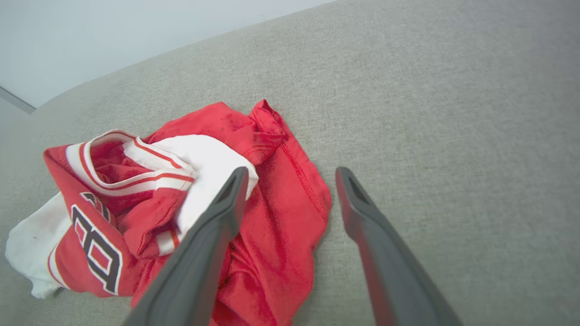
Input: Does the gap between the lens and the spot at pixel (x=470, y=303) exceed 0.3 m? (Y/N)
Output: N
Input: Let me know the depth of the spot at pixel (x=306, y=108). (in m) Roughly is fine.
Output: Its depth is about 0.22 m.
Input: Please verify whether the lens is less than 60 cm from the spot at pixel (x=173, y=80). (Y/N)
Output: Y
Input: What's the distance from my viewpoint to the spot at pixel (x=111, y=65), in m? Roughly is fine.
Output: Roughly 0.64 m.
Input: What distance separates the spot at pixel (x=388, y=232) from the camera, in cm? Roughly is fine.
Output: The camera is 7 cm from the spot at pixel (x=388, y=232).
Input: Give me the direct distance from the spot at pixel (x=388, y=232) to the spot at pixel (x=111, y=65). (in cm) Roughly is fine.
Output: Roughly 86 cm.
